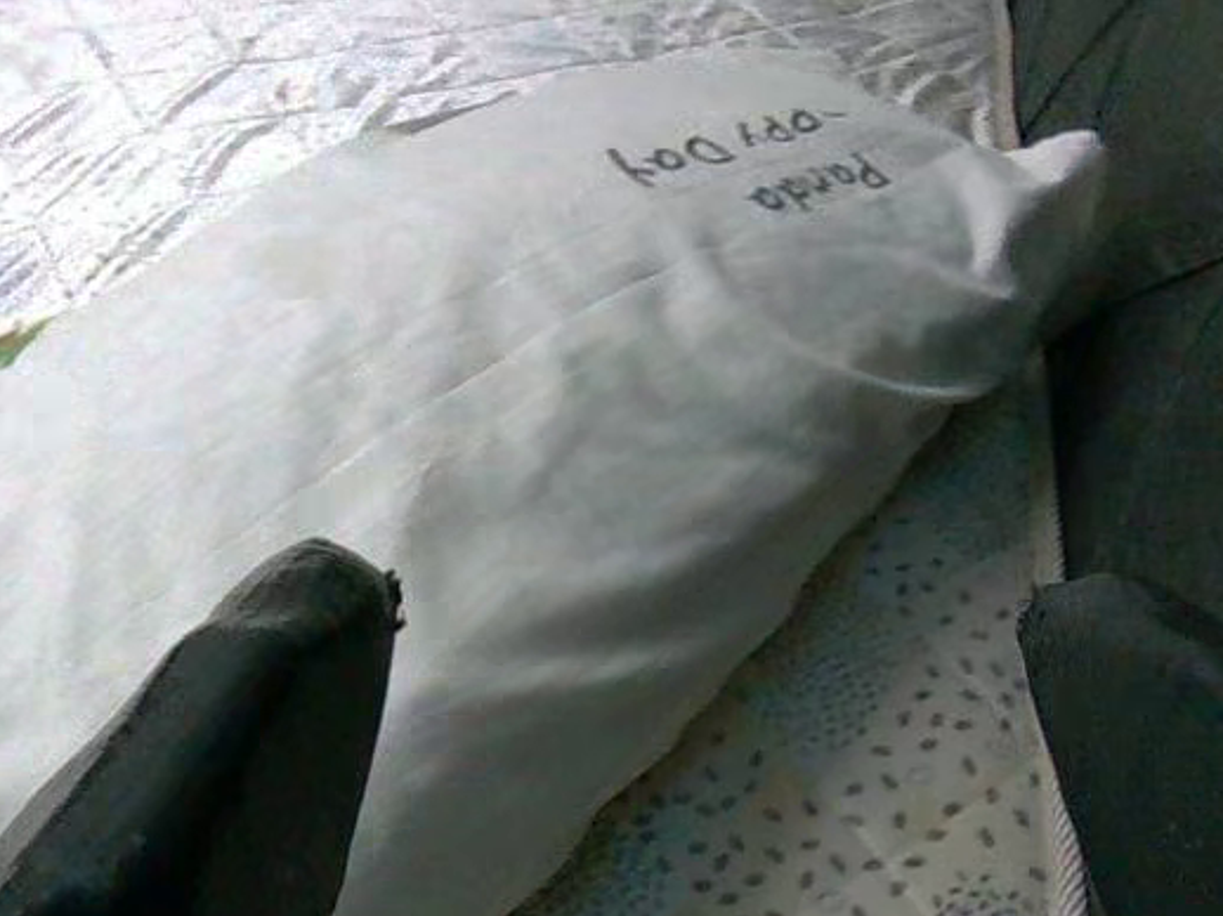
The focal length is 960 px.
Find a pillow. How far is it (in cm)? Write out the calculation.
Position in the image: (586, 352)
Endpoints: (169, 258), (690, 713)
Span in pixels = √((690 − 169)² + (713 − 258)²) = 692 px
Physical span ≈ 27.0 cm
Depth = focal length × physical span ÷ span in pixels = 960 × 27.0 ÷ 692 = 37.5 cm
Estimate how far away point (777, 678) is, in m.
0.456
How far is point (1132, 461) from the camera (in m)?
0.447
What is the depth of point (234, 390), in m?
0.319
